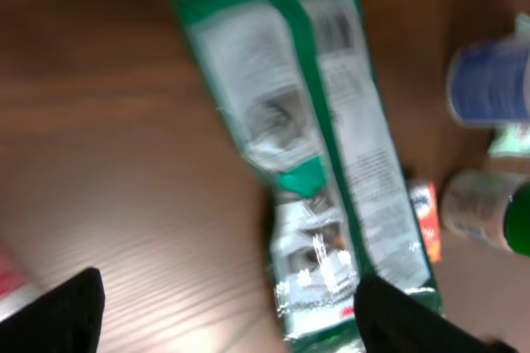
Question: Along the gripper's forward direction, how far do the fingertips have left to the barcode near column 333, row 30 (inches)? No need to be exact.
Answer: About 7 inches, forward only.

